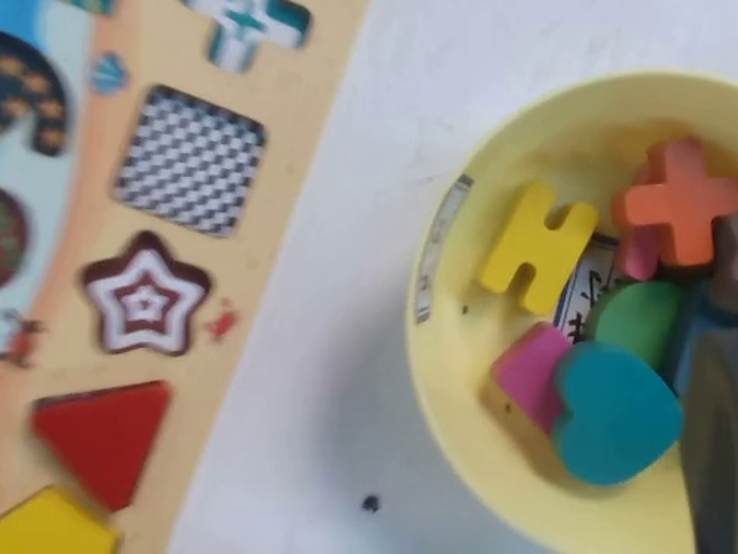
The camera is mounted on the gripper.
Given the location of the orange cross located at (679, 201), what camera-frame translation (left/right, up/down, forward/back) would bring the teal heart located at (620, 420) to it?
16 mm right, 57 mm up and 2 mm forward

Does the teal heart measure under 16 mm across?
No

